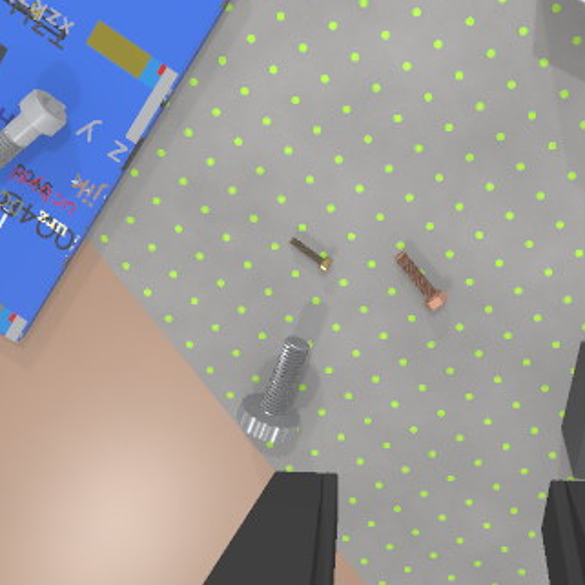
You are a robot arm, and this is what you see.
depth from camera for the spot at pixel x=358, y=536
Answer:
19in
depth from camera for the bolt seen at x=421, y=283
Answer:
16in
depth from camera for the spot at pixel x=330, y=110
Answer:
16in
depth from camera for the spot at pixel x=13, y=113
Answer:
16in
